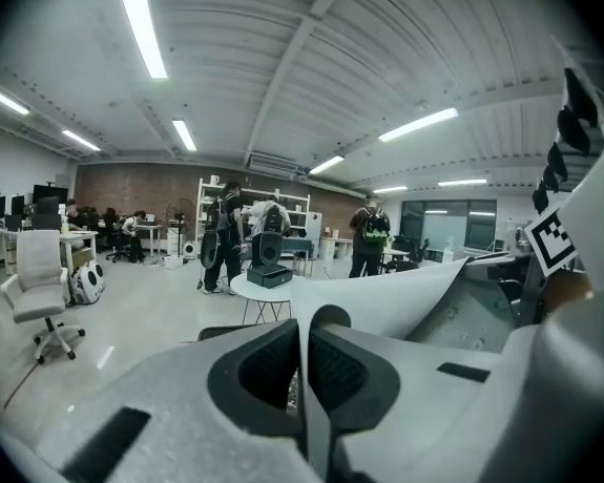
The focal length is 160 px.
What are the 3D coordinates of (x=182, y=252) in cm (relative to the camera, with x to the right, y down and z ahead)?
(-289.2, 26.8, 327.2)

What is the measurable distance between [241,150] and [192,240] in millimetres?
2646

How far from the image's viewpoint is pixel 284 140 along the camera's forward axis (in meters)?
3.085

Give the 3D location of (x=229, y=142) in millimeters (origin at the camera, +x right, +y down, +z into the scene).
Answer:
(-1687, -2345, 3164)

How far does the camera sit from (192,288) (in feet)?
6.736

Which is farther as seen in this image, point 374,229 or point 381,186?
point 381,186

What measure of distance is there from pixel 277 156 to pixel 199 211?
248.2cm

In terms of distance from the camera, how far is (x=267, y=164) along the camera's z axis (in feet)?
12.611

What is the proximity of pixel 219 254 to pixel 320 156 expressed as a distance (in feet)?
11.043

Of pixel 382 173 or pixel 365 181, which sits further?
pixel 365 181

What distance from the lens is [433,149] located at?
237.0 centimetres

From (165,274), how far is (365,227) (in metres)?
3.414

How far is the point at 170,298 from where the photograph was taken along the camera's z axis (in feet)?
5.318

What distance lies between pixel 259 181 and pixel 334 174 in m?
2.396

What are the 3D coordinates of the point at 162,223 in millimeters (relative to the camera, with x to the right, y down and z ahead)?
(-3822, -510, 3466)

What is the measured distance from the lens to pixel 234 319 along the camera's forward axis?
154.5 cm

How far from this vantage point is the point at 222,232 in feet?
5.925

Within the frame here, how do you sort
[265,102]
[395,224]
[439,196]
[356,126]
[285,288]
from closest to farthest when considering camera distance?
[285,288] → [265,102] → [356,126] → [439,196] → [395,224]

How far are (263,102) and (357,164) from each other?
2.963m

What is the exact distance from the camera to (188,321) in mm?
1319

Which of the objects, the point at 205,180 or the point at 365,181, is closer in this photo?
the point at 205,180

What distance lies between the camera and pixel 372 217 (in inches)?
81.41

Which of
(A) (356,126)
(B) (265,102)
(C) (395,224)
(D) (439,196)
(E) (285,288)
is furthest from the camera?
(C) (395,224)
